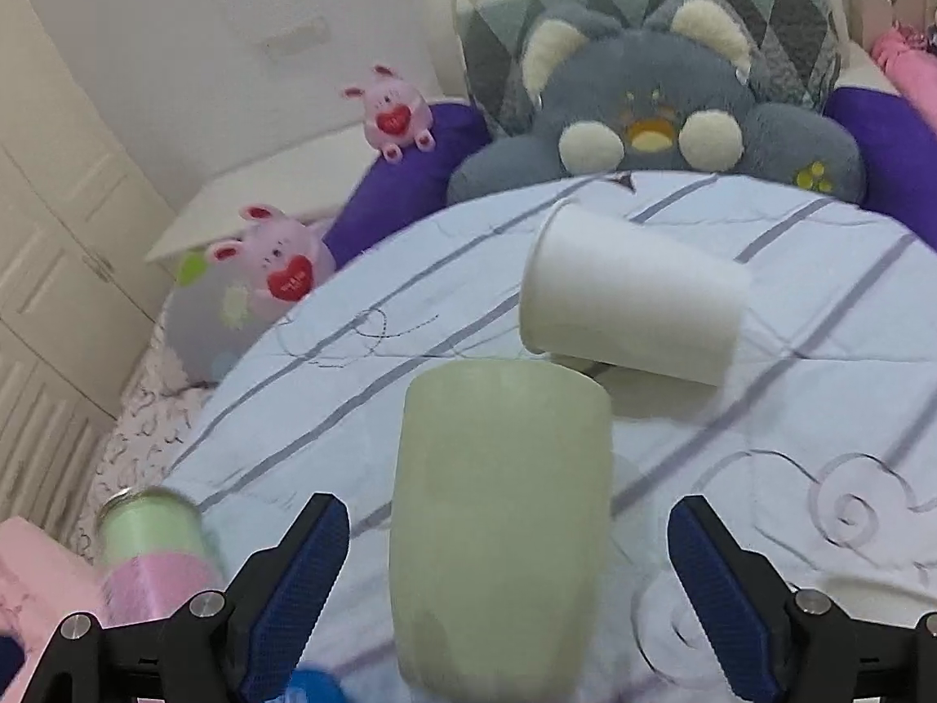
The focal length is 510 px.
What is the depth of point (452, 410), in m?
0.152
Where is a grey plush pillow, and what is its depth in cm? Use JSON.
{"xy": [644, 114], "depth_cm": 63.6}
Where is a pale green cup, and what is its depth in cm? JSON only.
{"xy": [502, 535], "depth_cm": 13.6}
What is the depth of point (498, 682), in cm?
12.4
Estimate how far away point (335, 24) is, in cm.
92.6
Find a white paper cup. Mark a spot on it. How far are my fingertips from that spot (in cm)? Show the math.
Where the fingertips would meet: pixel (510, 509), depth ≈ 12.9 cm
White paper cup: pixel (630, 309), depth ≈ 18.7 cm
Forward = object depth - fingertip depth = 18.7 - 12.9 = 5.8 cm
Right of the fingertips ≈ 4.6 cm
Down from the fingertips ≈ -6.0 cm
Straight-line distance = √(forward² + right² + down²) = √(5.8² + 4.6² + (-6.0)²) = 9.5 cm
